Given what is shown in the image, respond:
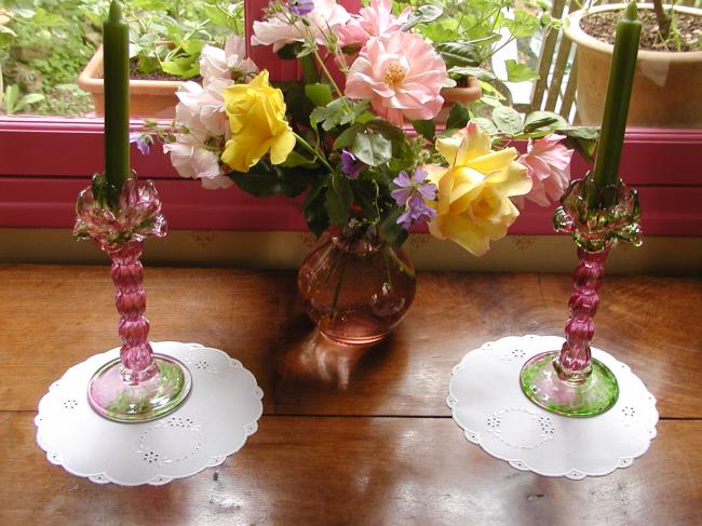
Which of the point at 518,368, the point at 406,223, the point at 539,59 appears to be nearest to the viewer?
the point at 406,223

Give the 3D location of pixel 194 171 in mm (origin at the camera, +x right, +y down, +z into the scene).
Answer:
(-152, -90, 805)

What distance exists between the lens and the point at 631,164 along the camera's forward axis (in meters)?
1.10

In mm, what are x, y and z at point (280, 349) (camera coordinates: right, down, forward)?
(-83, 102, 973)

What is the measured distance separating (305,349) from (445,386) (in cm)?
17

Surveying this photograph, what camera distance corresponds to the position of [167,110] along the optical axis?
106 cm

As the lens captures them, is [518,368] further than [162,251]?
No

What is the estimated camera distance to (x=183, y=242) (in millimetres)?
1142

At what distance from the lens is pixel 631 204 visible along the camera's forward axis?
0.77m

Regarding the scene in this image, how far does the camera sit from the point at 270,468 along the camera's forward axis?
80 cm

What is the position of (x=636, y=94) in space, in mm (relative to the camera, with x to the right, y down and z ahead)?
(385, -227, 1110)

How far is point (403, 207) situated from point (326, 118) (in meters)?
0.11

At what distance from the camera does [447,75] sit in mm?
823

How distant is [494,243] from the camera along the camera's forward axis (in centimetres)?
115

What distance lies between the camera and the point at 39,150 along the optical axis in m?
1.06

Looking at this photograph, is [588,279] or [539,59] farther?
[539,59]

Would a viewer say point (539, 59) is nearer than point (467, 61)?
No

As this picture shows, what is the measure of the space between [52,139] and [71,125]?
3 centimetres

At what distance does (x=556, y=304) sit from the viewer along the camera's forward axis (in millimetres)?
1076

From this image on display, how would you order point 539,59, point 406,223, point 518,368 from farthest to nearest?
point 539,59 → point 518,368 → point 406,223

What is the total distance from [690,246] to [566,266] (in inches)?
7.0

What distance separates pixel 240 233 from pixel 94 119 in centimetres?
24

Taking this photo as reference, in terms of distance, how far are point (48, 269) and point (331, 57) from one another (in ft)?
1.59
